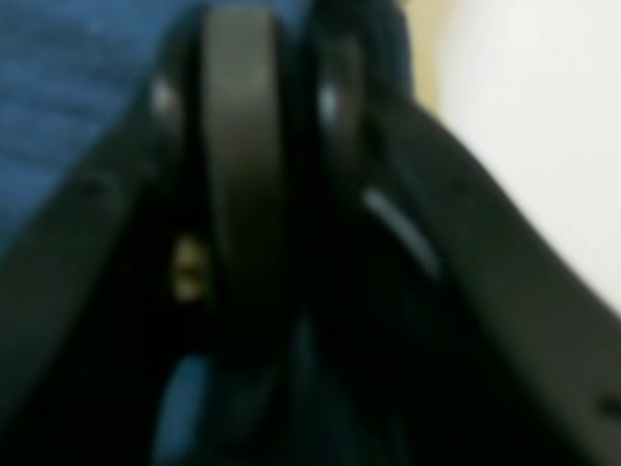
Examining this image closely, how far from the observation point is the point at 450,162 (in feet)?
0.29

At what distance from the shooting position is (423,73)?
0.12m

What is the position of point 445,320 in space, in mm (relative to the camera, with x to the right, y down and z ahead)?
(12, 7, 75)

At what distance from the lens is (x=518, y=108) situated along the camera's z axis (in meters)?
0.12

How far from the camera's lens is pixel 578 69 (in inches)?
4.75

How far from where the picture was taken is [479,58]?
12.2 cm

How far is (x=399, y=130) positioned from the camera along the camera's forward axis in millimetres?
92

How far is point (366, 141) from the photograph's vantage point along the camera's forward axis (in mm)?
93

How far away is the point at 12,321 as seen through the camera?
67mm

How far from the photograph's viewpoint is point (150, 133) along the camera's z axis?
9.3 cm
